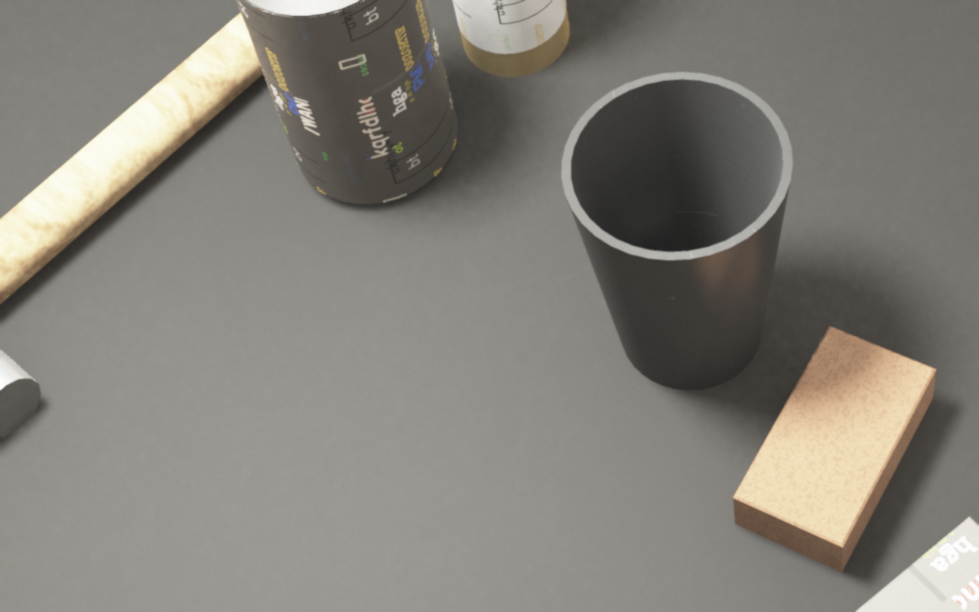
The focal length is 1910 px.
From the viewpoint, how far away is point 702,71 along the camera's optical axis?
2.502ft

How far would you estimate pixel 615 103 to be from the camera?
2.076 feet

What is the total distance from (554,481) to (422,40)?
16.6cm

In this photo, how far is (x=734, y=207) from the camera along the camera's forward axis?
671mm

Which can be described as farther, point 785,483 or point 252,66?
point 252,66

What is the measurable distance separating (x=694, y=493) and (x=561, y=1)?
21.2 cm

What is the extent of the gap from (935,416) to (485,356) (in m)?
0.16

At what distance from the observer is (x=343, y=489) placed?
0.69 m

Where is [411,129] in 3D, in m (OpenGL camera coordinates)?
(-0.029, 0.066, -0.716)

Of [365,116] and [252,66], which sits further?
[252,66]

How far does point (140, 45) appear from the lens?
0.81 meters

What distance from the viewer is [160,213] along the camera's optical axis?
0.76 metres

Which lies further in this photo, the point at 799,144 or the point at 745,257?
the point at 799,144

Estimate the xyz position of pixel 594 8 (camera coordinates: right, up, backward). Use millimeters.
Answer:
(43, 122, -787)

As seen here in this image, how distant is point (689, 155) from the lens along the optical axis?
66.0cm

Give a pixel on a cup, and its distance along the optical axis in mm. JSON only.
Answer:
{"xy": [681, 196], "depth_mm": 677}

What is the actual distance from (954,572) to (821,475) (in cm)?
5.6

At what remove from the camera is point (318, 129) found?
2.320 ft
